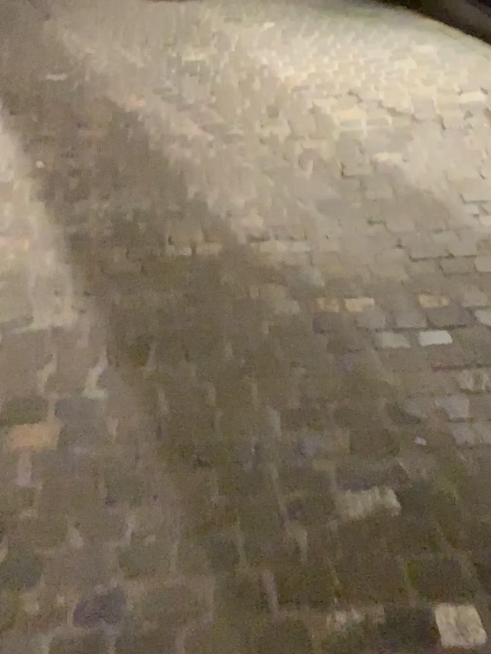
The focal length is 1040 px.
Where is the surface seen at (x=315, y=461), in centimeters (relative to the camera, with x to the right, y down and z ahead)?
(14, 26, 205)

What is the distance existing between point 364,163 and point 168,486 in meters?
1.94

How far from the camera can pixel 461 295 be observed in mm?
2650

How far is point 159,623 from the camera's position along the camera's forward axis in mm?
1691

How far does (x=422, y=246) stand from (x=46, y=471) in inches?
53.5

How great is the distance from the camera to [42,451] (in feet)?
6.96

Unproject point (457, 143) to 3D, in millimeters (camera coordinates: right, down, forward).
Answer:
(783, -677, 3777)

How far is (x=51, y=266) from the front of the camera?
2.95 metres

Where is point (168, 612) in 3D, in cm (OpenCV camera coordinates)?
(-12, 46, 171)

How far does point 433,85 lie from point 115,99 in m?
1.37

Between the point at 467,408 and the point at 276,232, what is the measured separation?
1091mm

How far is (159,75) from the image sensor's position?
15.7ft

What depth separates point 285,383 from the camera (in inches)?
90.5

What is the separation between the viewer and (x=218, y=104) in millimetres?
4343

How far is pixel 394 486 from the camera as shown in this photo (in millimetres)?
1965

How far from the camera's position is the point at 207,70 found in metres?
4.82
